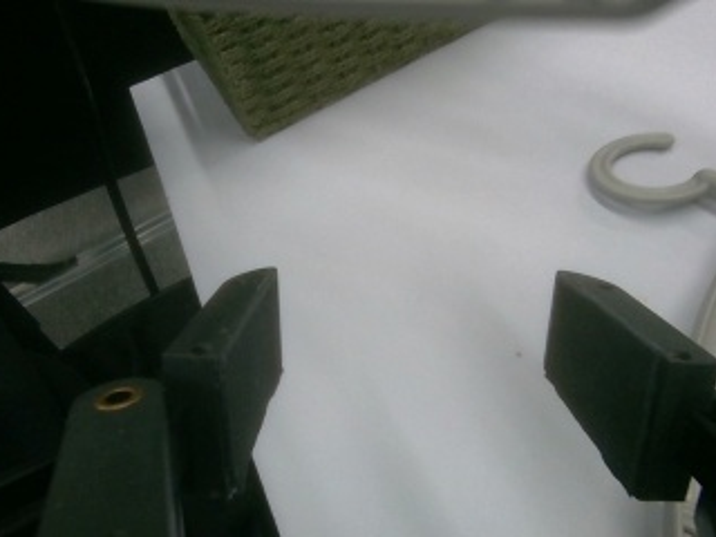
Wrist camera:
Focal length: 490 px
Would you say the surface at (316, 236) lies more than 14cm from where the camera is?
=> Yep.
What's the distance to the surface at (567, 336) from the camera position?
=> 9.5cm.
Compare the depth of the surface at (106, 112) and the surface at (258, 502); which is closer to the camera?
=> The surface at (258, 502).
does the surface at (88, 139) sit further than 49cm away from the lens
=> Yep.
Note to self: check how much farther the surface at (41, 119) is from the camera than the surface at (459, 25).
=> 74.8cm.
